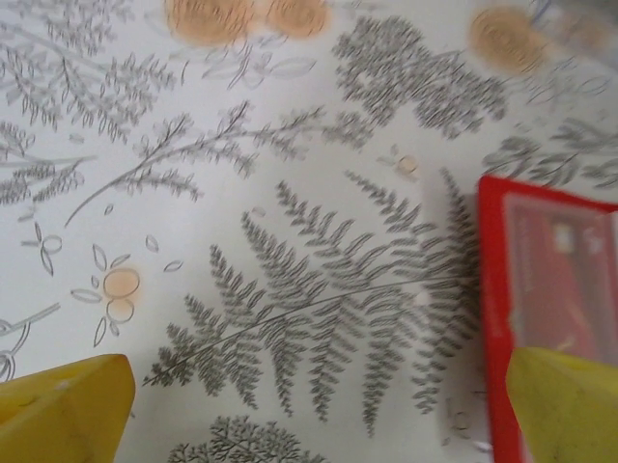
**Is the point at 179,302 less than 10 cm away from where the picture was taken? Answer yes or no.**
No.

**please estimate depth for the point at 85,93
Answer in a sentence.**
The point at 85,93 appears at a camera distance of 15.7 cm.

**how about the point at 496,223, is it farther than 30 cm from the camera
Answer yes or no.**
No.

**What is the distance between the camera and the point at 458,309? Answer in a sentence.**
Measured from the camera, the point at 458,309 is 15.1 cm away.

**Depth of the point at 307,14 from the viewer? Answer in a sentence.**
The z-distance from the camera to the point at 307,14 is 17.9 cm.

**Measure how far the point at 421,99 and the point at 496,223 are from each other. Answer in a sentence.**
The distance separating the point at 421,99 and the point at 496,223 is roughly 7.1 cm.

